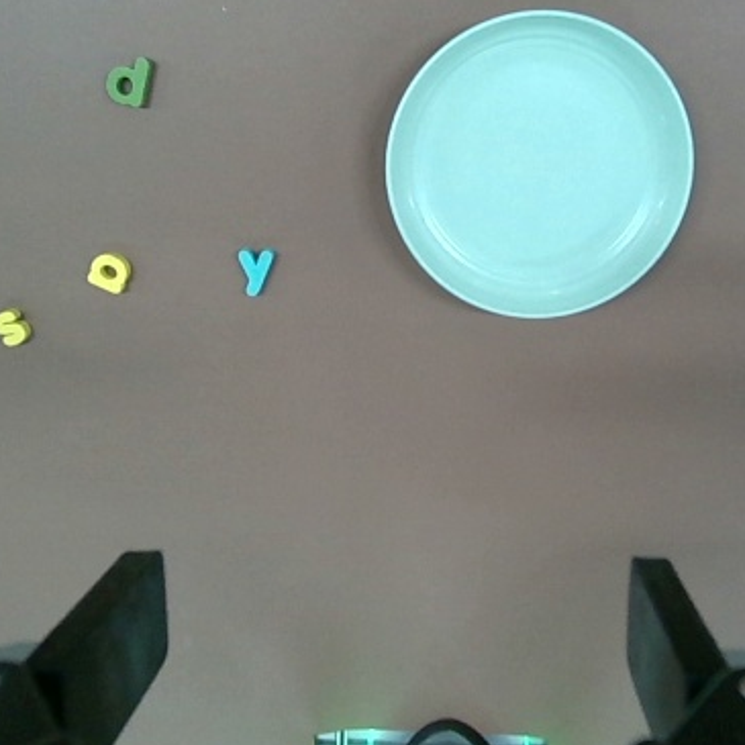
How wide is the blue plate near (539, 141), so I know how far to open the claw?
About 7.8 in
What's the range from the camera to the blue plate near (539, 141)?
About 20.7 in
